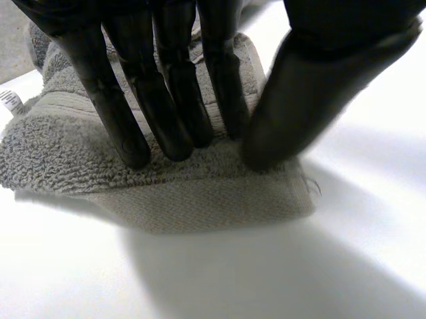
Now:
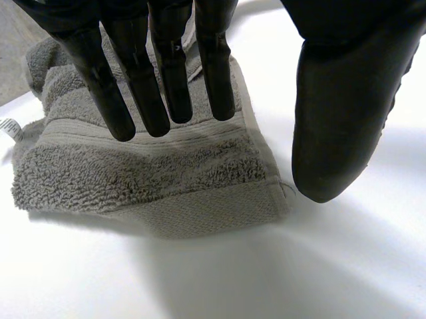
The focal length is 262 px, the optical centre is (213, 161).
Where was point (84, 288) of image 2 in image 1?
[49, 292]
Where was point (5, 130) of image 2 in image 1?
[2, 102]
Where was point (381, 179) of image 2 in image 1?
[416, 204]
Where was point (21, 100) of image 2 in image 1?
[35, 73]
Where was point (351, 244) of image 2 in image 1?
[371, 284]
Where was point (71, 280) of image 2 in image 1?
[37, 280]
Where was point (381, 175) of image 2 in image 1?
[417, 198]
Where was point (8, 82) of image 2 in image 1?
[24, 54]
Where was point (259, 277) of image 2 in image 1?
[250, 310]
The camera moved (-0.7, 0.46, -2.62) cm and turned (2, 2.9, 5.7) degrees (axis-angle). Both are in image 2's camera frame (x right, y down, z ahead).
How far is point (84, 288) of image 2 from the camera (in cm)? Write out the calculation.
Same point in image 1: (49, 292)
Lens distortion: small
With the camera's turn undone = (49, 292) rotated by (-2, -2.9, -5.7) degrees = (42, 326)
Shift in x = 42 - 84 = -42 px
Pixels from centre = 42 - 213 = -171 px
Depth = (focal length * move right - pixels from centre * move ahead) / shift = (262 * (-0.7) - (-171) * (-2.62)) / (-42) = (-183.4 - 448.02) / (-42) = -631.42 / (-42) = 15.0 cm
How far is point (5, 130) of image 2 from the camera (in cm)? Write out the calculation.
Same point in image 1: (2, 102)
Lens distortion: small
With the camera's turn undone = (2, 102) rotated by (-2, -2.9, -5.7) degrees = (-24, 132)
Shift in x = -24 - 5 = -29 px
Pixels from centre = -24 - 213 = -237 px
Depth = (focal length * move right - pixels from centre * move ahead) / shift = (262 * (-0.7) - (-237) * (-2.62)) / (-29) = (-183.4 - 620.94) / (-29) = -804.34 / (-29) = 27.7 cm
